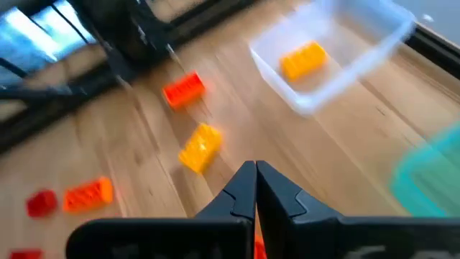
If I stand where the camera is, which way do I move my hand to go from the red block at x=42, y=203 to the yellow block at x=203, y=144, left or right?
right
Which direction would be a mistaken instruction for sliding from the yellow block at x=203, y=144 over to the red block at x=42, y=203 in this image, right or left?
right
